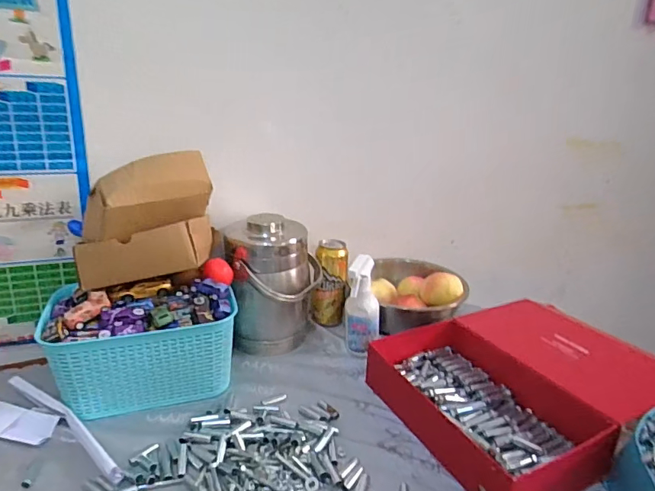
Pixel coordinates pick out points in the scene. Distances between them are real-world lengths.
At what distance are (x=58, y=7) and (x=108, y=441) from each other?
0.626 meters

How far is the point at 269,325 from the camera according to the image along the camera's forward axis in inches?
33.12

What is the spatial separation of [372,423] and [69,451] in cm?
41.7

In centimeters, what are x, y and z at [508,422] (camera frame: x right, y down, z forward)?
(25.1, 24.6, 65.6)

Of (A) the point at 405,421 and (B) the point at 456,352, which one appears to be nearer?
(A) the point at 405,421

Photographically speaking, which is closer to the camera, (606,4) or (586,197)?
(606,4)

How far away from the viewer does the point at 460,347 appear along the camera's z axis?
80.7 cm

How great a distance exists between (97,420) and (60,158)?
40.9cm

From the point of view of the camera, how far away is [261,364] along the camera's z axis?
0.808 metres

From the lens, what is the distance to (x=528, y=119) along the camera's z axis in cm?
143.1

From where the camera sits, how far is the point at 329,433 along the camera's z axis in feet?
2.091

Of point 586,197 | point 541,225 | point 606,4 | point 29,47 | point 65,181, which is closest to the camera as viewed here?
point 29,47

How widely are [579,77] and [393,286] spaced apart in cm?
83.7

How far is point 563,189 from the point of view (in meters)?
1.408

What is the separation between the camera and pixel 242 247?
31.16 inches

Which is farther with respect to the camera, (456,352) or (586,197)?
(586,197)

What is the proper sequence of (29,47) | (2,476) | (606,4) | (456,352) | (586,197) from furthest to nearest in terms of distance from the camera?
(586,197) → (606,4) → (456,352) → (29,47) → (2,476)

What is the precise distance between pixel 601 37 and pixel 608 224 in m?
0.496

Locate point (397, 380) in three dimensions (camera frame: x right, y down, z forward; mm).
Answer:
(103, 200, 688)

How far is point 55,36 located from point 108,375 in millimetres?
505

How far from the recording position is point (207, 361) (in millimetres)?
694

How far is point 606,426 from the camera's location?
596 mm

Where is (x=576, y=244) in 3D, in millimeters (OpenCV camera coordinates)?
(728, -3, 1388)
